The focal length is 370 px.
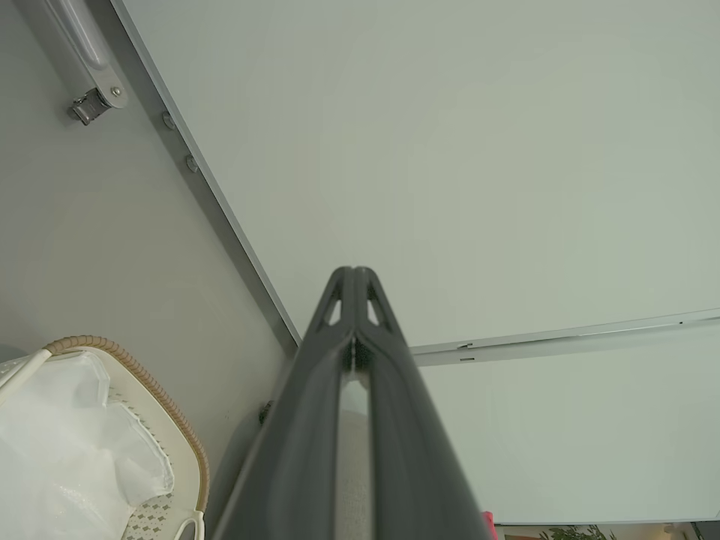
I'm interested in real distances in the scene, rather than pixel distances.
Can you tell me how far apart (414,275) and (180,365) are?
20.78 inches

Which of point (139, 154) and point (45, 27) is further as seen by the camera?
point (139, 154)

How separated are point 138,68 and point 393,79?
469 mm

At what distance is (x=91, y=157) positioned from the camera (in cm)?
59.1

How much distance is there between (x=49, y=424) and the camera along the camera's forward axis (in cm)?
37.4

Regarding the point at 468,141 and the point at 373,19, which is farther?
the point at 468,141

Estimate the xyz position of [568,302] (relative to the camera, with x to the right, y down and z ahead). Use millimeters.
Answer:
(475, 75, 843)

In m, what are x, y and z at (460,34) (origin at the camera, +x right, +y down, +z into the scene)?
(0.158, -0.372, 0.588)

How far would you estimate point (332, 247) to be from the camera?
0.821 metres

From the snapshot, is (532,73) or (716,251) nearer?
(532,73)

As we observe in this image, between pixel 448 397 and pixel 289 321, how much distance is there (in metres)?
0.512

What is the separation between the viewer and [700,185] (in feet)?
2.162

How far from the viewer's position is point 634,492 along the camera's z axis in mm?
1244

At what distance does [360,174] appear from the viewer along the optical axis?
72.5 centimetres

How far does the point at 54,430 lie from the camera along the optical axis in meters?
0.379

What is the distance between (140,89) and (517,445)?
1387 mm

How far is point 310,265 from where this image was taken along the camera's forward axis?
0.852 metres

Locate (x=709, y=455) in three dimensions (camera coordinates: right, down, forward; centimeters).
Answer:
(109.2, 57.8, 109.1)

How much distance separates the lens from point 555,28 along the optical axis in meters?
0.567

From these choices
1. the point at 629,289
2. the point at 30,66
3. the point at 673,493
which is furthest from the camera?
the point at 673,493

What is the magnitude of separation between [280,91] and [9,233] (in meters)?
0.469

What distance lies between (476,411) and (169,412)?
90.0 cm

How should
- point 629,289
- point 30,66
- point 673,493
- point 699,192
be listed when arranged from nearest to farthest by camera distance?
1. point 30,66
2. point 699,192
3. point 629,289
4. point 673,493
